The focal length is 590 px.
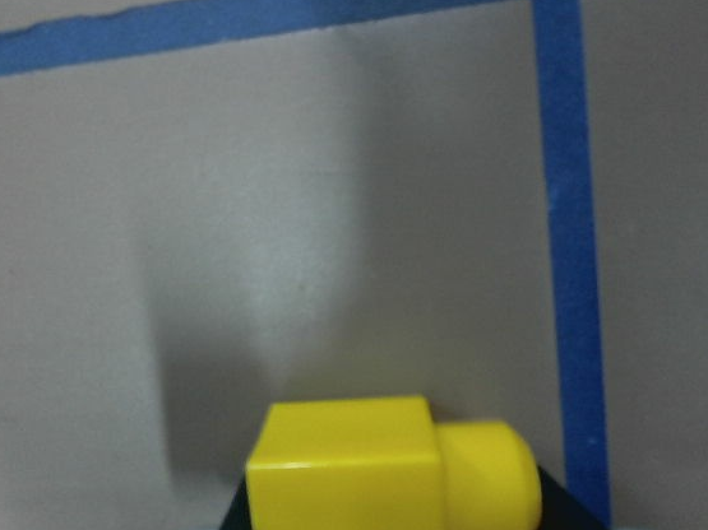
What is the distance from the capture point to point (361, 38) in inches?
5.08

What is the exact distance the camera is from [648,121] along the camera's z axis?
0.129m

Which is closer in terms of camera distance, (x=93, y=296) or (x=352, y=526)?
(x=352, y=526)

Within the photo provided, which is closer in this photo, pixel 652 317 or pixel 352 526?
pixel 352 526

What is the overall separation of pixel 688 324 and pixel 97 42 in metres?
0.148

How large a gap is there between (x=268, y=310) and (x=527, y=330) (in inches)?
2.40

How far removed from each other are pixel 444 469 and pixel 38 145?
4.50 inches

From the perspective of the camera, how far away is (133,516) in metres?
0.151

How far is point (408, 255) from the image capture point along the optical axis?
13.7 centimetres

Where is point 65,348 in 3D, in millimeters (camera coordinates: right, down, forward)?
(-70, 20, 144)

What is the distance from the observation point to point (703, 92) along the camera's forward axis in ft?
0.419

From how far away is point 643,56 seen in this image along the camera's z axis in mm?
127

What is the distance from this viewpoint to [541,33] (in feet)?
0.416

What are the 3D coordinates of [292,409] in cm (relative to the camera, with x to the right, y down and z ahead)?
(-1.4, 3.4, 13.7)

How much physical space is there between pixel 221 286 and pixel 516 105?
78mm

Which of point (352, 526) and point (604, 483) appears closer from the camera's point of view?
point (352, 526)

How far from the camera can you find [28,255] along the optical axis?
0.461 ft

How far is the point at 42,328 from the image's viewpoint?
143 millimetres

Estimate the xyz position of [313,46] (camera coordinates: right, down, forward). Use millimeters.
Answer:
(-9, -48, 130)

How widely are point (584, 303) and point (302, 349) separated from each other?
6.7 cm

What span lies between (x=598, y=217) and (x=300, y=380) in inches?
3.10
